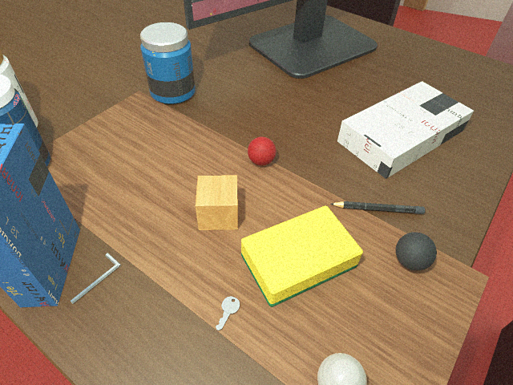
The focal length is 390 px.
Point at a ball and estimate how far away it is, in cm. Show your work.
Position in the image: (416, 251)
Opposite edges: (402, 264), (429, 238)
Span in the image = sqrt((429 - 402)^2 + (264 - 238)^2) = 37 px
Actual span ≈ 4.0 cm
Depth = focal length * actual span / span in the image = 390 * 4.0 / 37 = 42.2 cm
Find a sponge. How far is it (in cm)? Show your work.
Position in the image: (299, 254)
Opposite edges: (253, 274), (346, 230)
Span in the image = sqrt((346 - 253)^2 + (274 - 230)^2) = 103 px
Actual span ≈ 11.6 cm
Depth = focal length * actual span / span in the image = 390 * 11.6 / 103 = 43.9 cm
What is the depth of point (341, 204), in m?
0.498
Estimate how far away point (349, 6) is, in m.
2.233
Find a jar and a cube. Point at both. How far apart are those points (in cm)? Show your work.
Jar: pixel (167, 62), depth ≈ 58.0 cm
Cube: pixel (216, 202), depth ≈ 44.3 cm
Gap across the image ≈ 22.2 cm
Depth gap = 58.0 - 44.3 = 13.7 cm
Straight-line distance = sqrt(gap across the image^2 + depth gap^2) = sqrt(22.2^2 + 13.7^2) = 26.1 cm
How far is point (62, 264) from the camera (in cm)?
41.9
